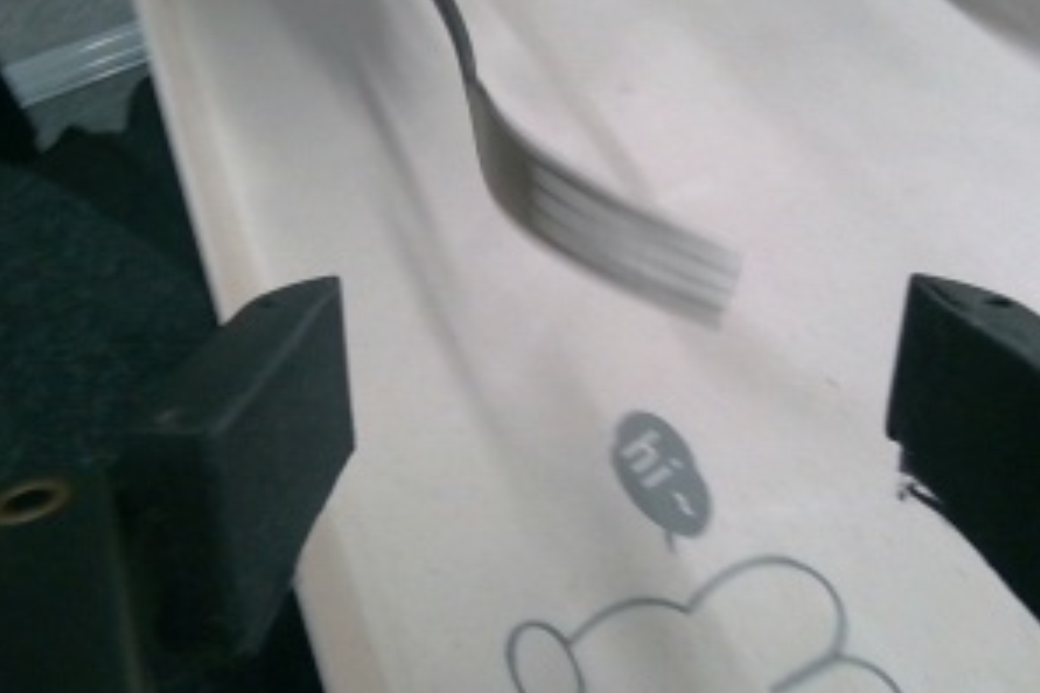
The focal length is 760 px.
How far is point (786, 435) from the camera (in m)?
0.184
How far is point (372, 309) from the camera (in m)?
0.209
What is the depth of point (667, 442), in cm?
18.6
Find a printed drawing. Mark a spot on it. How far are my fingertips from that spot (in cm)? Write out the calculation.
Where the fingertips would meet: pixel (612, 323), depth ≈ 11.2 cm
Printed drawing: pixel (670, 474), depth ≈ 18.2 cm
Forward = object depth - fingertip depth = 18.2 - 11.2 = 7.0 cm
Right of the fingertips ≈ 2.0 cm
Down from the fingertips ≈ 4.0 cm
Distance = √(forward² + right² + down²) = √(7.0² + 2.0² + 4.0²) = 8.3 cm
